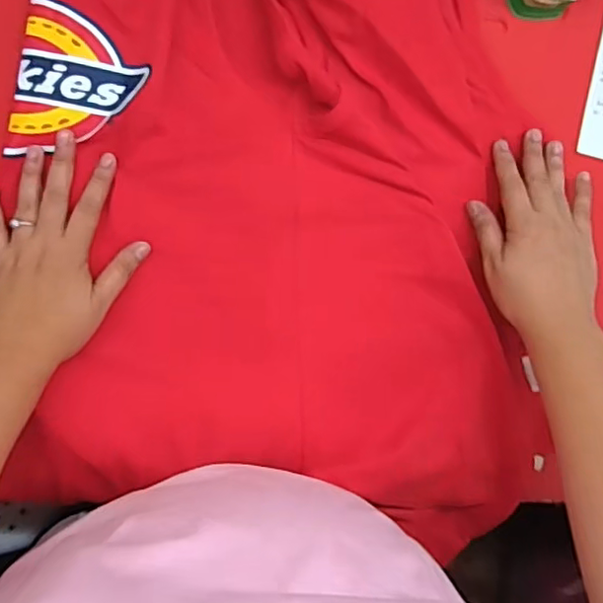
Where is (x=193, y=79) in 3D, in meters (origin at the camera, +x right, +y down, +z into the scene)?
(-0.092, -0.191, 0.486)

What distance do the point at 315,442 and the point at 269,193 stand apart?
0.724ft

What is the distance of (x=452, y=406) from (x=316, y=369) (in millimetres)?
125

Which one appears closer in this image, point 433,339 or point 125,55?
point 125,55

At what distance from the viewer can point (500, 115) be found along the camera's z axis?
53.6 cm

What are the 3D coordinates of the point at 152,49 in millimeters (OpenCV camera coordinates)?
(-126, -213, 477)

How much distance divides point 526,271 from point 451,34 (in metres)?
0.225

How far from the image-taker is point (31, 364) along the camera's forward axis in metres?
0.442

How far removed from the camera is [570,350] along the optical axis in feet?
1.473

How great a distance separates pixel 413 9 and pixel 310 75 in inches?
4.62

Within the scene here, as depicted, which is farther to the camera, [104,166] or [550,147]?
[550,147]

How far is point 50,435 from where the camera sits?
1.606 feet

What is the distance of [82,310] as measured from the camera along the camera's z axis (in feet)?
1.545

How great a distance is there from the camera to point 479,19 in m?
0.529

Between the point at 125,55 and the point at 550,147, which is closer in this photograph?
the point at 125,55

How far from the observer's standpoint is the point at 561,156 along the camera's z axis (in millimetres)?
536

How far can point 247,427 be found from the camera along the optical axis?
0.526 meters

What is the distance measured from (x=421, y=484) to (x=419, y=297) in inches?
6.47

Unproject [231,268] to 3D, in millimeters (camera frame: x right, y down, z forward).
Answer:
(-63, -31, 526)

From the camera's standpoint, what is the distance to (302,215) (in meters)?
0.525

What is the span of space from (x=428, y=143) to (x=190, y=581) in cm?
39.4
